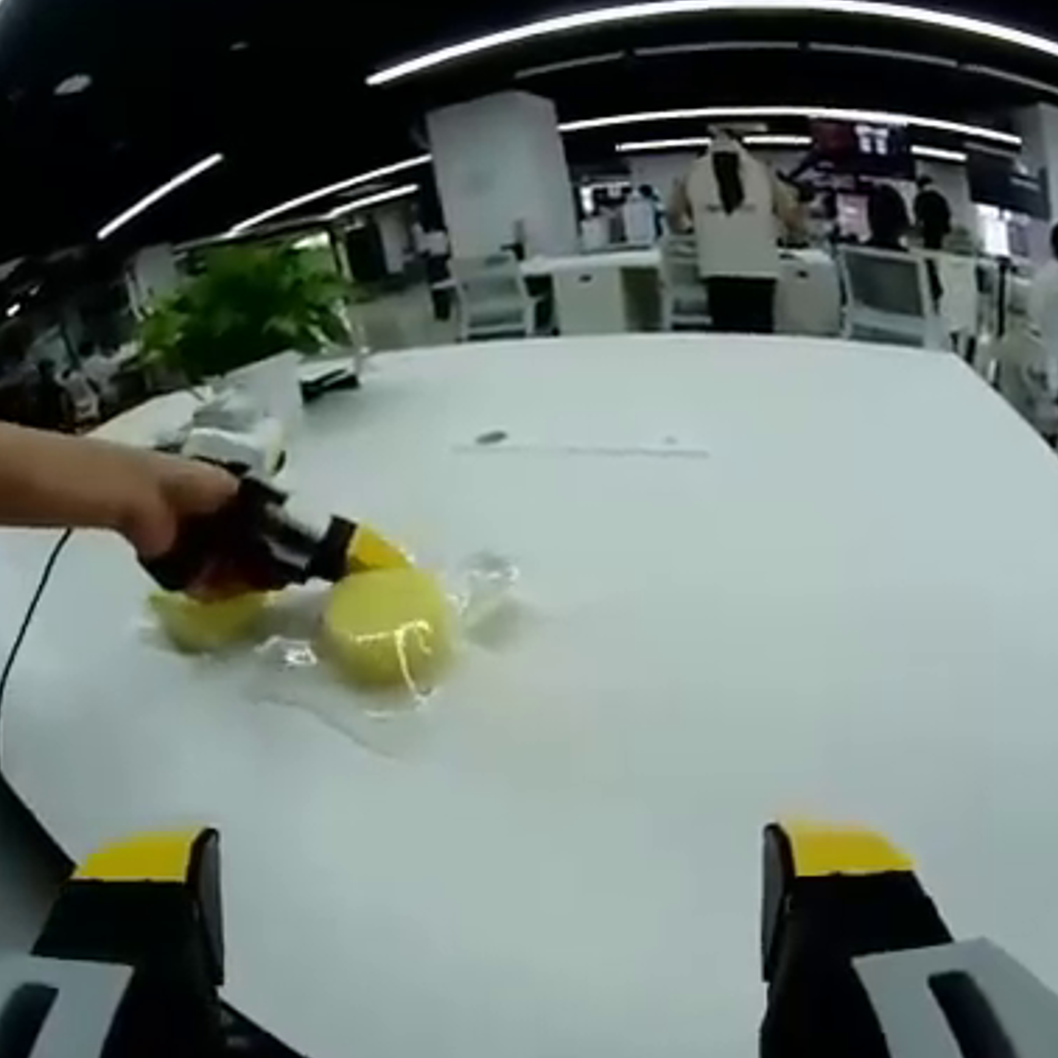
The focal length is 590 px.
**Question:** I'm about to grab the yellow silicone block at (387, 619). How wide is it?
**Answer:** 7.9 cm

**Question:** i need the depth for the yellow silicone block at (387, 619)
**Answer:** 34.5 cm

